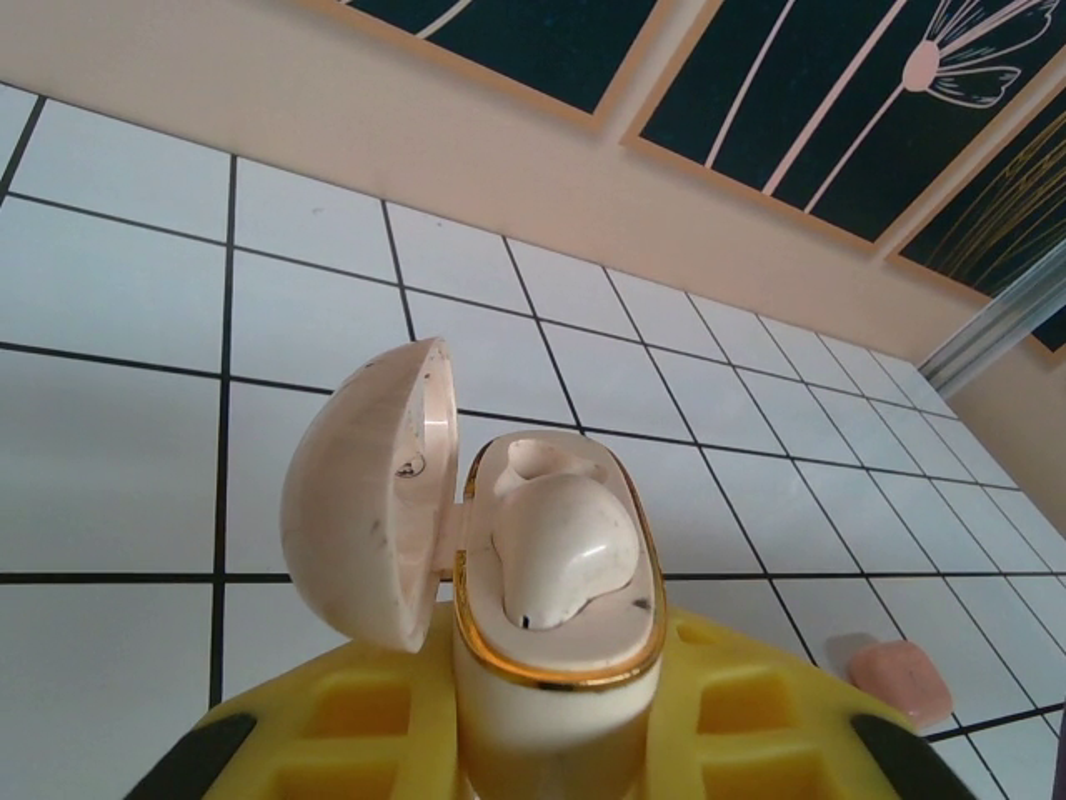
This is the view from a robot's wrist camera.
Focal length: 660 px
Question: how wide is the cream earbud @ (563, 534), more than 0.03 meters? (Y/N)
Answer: N

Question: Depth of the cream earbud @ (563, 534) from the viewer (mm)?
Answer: about 65 millimeters

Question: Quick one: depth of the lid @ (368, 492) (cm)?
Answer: about 5.8 centimeters

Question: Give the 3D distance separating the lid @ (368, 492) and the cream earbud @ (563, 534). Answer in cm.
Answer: about 1.9 centimeters

